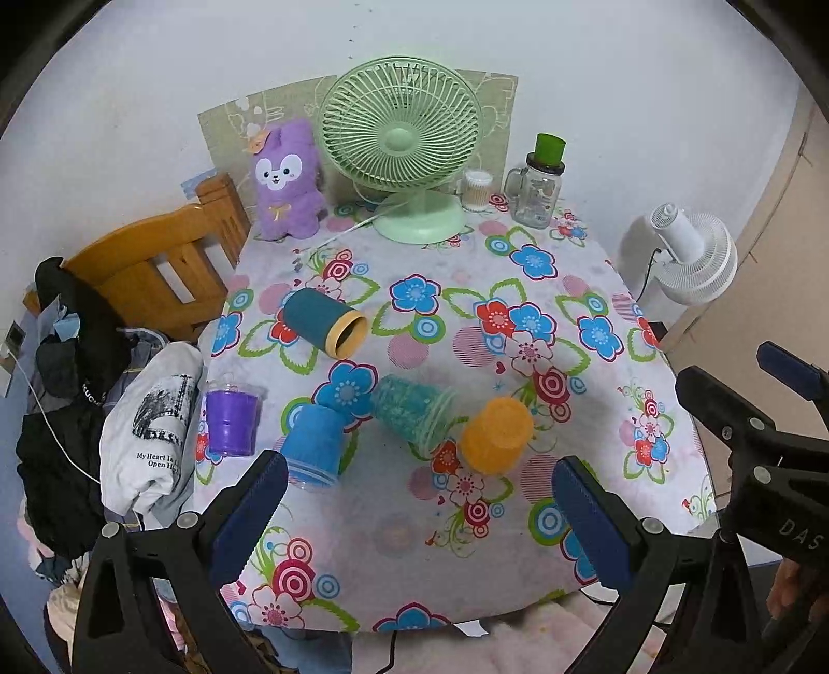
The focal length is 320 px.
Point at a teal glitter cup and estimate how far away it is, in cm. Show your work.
Location: (412, 409)
Endpoints: (393, 432), (433, 385)
Size in the image = √((433 - 393)² + (432 - 385)²) = 62 px
True size ≈ 6.3 cm
Distance = focal length × true size / size in the image = 320 × 6.3 / 62 = 32.5 cm
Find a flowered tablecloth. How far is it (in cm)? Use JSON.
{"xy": [467, 560], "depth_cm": 28.3}
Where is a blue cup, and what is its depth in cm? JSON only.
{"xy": [314, 444], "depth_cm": 29.3}
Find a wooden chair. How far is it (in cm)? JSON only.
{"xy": [156, 270], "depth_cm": 58.8}
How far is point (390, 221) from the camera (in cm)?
53.4
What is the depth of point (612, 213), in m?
0.69
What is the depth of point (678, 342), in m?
1.15
